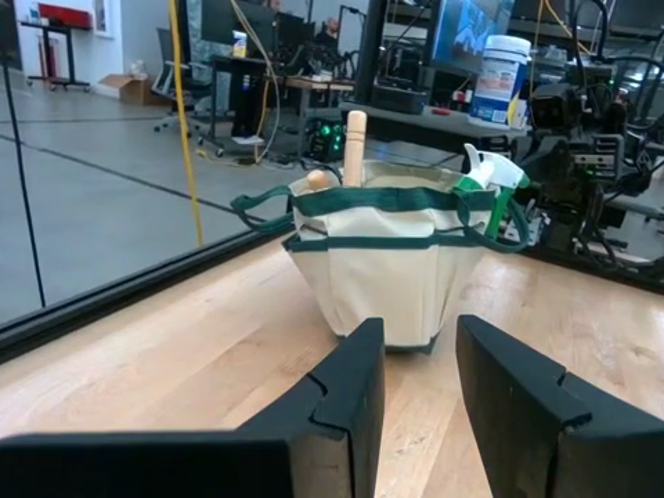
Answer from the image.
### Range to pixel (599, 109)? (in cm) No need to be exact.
56

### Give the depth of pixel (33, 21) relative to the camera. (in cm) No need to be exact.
596

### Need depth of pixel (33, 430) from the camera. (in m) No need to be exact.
0.29

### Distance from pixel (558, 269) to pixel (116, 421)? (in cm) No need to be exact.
60

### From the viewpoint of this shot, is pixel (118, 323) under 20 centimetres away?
no

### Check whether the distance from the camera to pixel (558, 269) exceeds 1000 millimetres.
no

